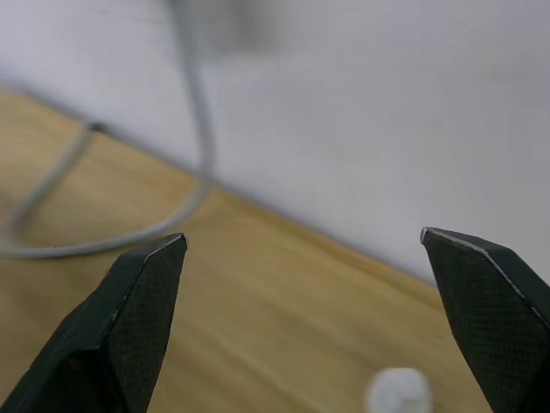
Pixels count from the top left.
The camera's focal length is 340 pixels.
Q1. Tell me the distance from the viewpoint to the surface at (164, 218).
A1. Somewhere near 0.258 m.

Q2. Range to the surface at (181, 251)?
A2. 0.102 m, roughly.

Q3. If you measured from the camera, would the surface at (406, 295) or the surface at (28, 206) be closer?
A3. The surface at (406, 295) is closer to the camera.

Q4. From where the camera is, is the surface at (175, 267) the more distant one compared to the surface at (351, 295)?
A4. no

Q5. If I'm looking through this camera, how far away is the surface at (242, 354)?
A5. The surface at (242, 354) sits about 0.184 m away.

